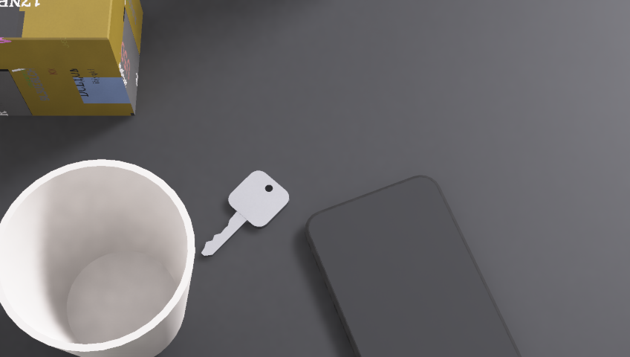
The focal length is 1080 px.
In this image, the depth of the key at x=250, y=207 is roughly 541 mm.
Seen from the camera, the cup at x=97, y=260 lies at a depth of 529 mm.
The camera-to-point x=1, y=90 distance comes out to 540 mm.
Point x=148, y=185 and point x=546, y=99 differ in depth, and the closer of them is point x=148, y=185.
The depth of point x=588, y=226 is 540 mm.
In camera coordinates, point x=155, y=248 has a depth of 520 mm.
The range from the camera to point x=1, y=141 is 560 mm.
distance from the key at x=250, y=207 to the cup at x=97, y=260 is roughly 79 mm
